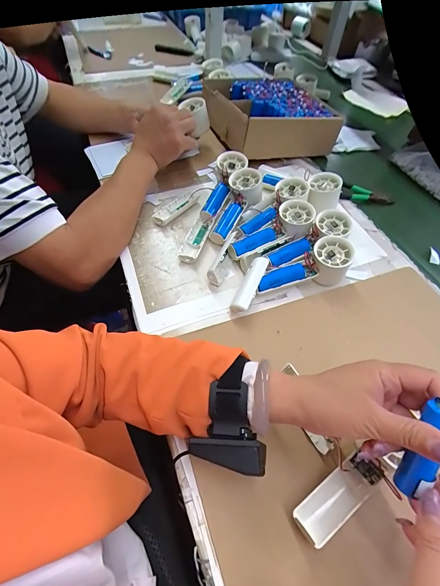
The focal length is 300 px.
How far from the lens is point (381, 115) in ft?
2.75

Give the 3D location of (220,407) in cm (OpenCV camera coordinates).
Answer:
(0.1, 10.3, 26.9)

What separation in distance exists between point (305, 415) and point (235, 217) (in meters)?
0.35

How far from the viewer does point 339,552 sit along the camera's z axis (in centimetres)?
27.3

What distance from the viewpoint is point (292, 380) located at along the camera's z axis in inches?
10.38

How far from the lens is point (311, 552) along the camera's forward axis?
274 mm

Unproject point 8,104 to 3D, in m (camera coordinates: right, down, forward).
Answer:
(-0.383, -0.342, 0.539)

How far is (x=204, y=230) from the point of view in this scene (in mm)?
511

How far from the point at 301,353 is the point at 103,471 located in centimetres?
26.0

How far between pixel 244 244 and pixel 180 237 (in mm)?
114

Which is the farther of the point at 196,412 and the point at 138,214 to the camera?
the point at 138,214

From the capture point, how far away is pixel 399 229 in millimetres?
562

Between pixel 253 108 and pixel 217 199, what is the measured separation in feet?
0.88

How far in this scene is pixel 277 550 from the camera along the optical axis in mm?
276

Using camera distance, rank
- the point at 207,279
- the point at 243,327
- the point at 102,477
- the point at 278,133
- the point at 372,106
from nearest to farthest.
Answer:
the point at 102,477
the point at 243,327
the point at 207,279
the point at 278,133
the point at 372,106

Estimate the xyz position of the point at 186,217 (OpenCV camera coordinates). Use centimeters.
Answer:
(-6.2, -13.8, 53.9)

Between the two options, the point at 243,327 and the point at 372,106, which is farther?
the point at 372,106

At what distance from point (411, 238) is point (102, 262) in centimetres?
54.6

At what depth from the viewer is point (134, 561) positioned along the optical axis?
0.28 meters

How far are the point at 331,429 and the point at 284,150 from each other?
56.8 centimetres

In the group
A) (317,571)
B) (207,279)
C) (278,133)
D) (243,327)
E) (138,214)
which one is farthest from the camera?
(278,133)

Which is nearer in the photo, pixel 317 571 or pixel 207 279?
pixel 317 571

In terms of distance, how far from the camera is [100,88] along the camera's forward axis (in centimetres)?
79.6
